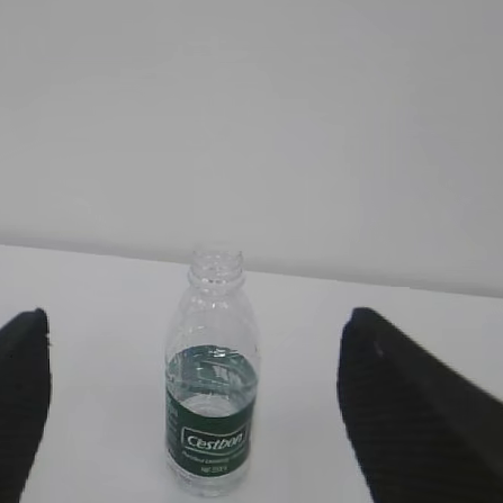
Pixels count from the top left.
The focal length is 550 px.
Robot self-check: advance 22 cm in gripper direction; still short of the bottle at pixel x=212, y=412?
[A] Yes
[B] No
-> [B]
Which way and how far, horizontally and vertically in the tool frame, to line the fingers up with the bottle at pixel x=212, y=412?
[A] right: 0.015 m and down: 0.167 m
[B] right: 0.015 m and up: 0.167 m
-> [A]
